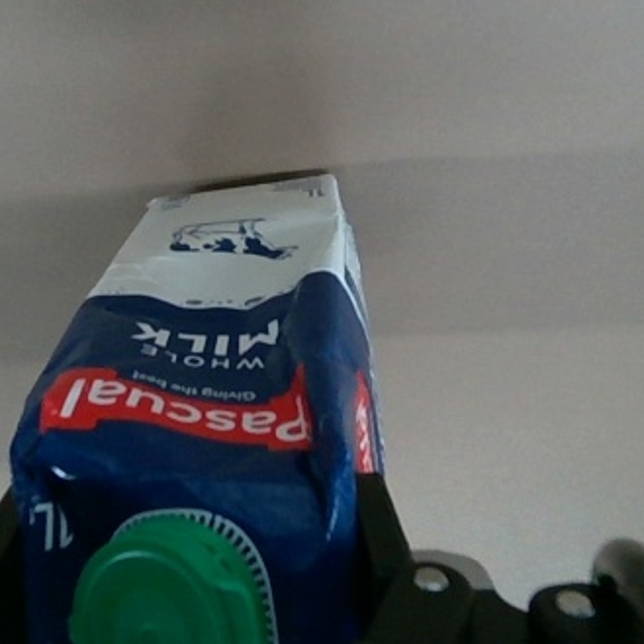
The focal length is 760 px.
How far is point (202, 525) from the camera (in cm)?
11.7
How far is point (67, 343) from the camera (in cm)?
16.3
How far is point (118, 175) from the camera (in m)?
0.308
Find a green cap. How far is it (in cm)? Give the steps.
Location: (173, 609)
Endpoints: (73, 600), (265, 600)
Apparent size = 265 - 73 = 192 px
True size ~ 2.9 cm
Depth = focal length * true size / apparent size = 760 * 2.9 / 192 = 11.5 cm
